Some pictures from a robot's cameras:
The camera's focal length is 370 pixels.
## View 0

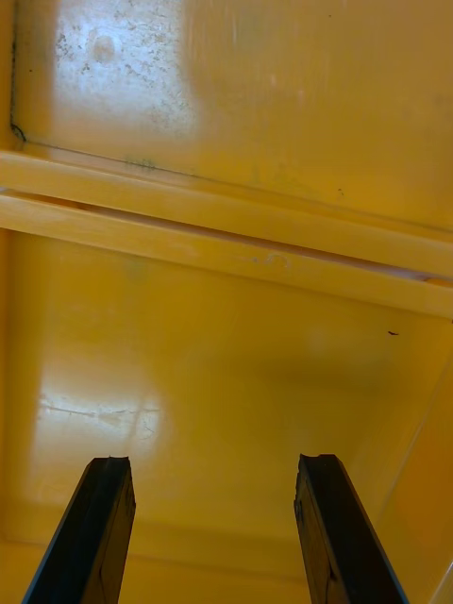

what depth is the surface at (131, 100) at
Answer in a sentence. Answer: The image puts the surface at (131, 100) at a depth of 7.9 in.
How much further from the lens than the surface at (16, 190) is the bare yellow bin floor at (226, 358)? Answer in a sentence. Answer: The front-to-back separation from the surface at (16, 190) back to the bare yellow bin floor at (226, 358) is 3.3 in.
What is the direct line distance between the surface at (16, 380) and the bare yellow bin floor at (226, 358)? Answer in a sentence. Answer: In the real scene, the surface at (16, 380) and the bare yellow bin floor at (226, 358) are separated by 5.7 in, point to point.
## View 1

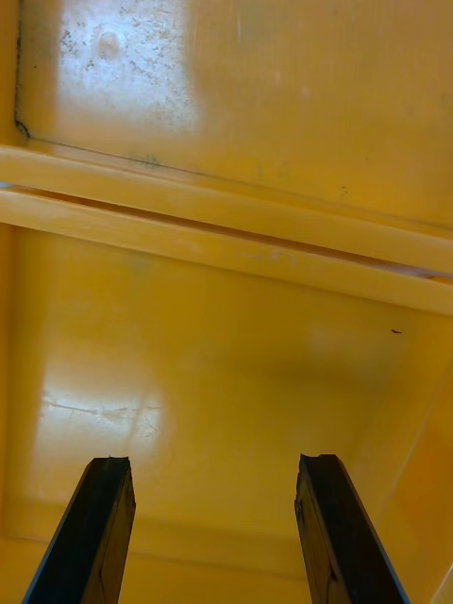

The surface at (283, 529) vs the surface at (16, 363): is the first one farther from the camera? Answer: yes
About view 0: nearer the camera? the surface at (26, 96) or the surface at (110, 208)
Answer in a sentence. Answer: In the depth comparison of the surface at (26, 96) and the surface at (110, 208), the closer one is the surface at (110, 208).
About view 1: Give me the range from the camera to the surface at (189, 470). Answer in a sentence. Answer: In camera coordinates, the surface at (189, 470) has a depth of 11.0 in.
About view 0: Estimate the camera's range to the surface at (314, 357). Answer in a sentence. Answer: Looking through the camera, the surface at (314, 357) is about 9.9 in away.
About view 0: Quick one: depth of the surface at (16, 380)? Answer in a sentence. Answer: The camera is separated from the surface at (16, 380) by 10.0 in.
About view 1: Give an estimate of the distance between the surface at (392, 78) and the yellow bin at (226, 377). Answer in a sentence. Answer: The distance separating the surface at (392, 78) and the yellow bin at (226, 377) is roughly 8.1 in.
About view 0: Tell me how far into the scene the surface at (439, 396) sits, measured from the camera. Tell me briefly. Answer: The depth of the surface at (439, 396) is 10.3 in.
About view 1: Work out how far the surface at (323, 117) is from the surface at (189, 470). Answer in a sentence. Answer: The surface at (189, 470) lies at a distance from the surface at (323, 117) of about 10.1 in.
